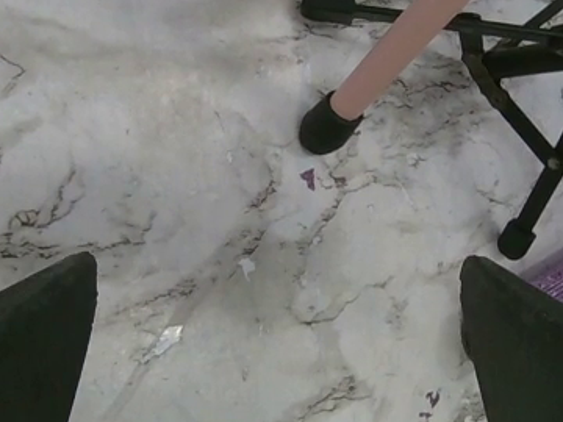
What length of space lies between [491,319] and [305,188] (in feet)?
0.472

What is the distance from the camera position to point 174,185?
228 millimetres

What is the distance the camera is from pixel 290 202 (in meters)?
0.256

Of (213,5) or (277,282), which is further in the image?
(277,282)

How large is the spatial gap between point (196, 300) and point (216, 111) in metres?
0.073

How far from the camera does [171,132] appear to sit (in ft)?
0.741

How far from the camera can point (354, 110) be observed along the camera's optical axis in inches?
9.08

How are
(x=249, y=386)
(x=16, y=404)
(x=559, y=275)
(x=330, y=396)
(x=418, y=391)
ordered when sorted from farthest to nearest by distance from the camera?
(x=559, y=275) → (x=418, y=391) → (x=330, y=396) → (x=249, y=386) → (x=16, y=404)

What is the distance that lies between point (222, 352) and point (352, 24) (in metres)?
0.151

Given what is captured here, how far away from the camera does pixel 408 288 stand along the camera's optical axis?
0.976 ft

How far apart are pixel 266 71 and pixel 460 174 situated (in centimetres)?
12.5

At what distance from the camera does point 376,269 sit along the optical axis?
11.22 inches

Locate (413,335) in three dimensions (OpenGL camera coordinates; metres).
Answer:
(0.065, -0.061, -0.301)

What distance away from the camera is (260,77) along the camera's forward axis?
0.245 meters

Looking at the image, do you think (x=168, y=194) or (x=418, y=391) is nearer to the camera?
(x=168, y=194)

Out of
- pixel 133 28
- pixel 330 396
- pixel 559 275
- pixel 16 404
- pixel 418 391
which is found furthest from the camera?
pixel 559 275

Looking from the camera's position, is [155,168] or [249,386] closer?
[155,168]

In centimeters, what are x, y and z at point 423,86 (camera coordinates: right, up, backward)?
(6.9, 6.1, -29.6)

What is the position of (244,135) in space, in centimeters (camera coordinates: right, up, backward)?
(-1.4, 3.0, -24.3)

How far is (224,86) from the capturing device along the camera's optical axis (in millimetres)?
237

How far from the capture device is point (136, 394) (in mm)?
225

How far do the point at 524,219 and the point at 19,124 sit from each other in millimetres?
240

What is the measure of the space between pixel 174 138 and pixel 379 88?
0.077 meters
